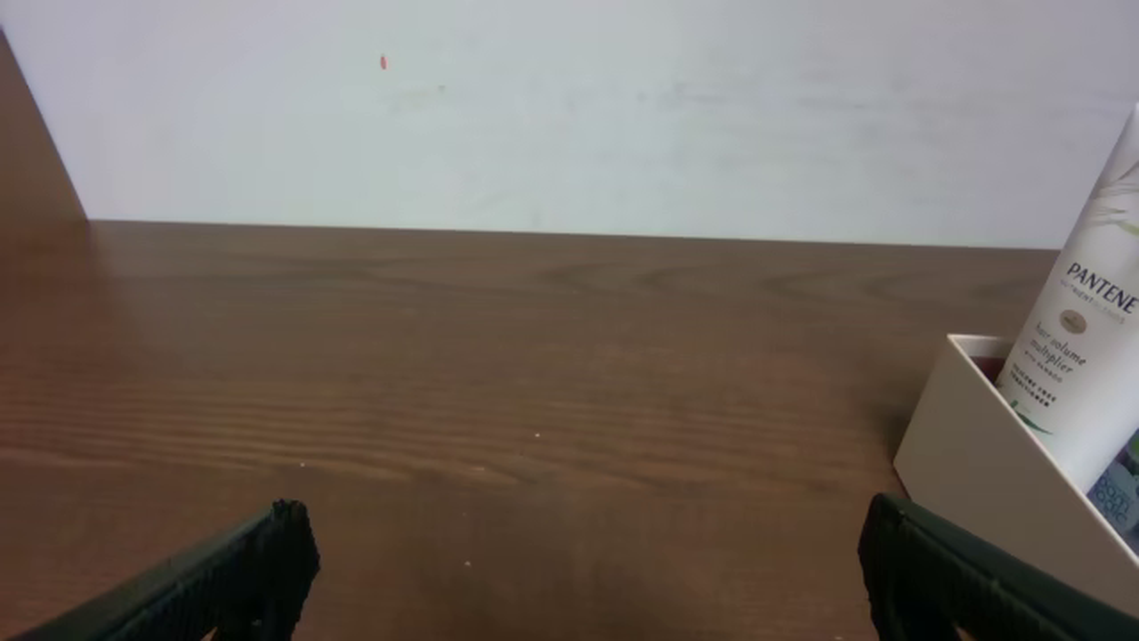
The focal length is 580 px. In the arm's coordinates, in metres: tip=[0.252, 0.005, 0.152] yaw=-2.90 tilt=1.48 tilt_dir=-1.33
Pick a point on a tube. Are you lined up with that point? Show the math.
Tube: pixel (1088, 321)
Going straight down, the gripper lands: below the picture
Gap right in the picture ~ 0.204 m
Gap up in the picture ~ 0.132 m
Picture right, in the arm's axes = (cos(yaw), sin(yaw)) = (cos(-2.90), sin(-2.90)) = (-0.971, -0.239)
Picture up, in the arm's axes = (-sin(yaw), cos(yaw)) = (0.239, -0.971)
Move = gap right * picture right + gap up * picture up = 0.204 * (-0.971, -0.239) + 0.132 * (0.239, -0.971) = (-0.167, -0.177) m
Goal = tip + move = (0.252, 0.005) + (-0.167, -0.177) = (0.085, -0.172) m
Distance to move = sqrt((-0.167)**2 + (-0.177)**2) = 0.243 m
Lined up (within 0.02 m)? 0.243 >= 0.02, so no
